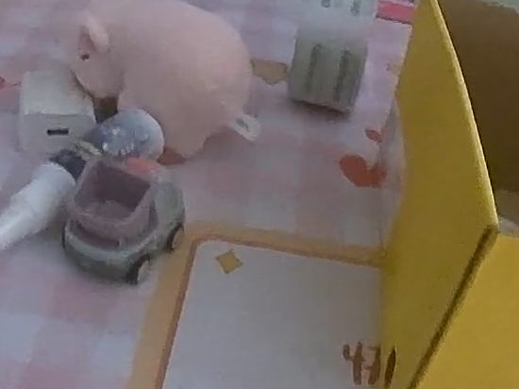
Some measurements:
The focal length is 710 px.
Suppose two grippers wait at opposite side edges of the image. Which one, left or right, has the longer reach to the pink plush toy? right
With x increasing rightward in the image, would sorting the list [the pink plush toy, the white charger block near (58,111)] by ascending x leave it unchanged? no
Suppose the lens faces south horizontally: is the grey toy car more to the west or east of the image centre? east
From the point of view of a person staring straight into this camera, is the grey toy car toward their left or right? right
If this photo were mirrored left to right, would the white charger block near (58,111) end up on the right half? yes
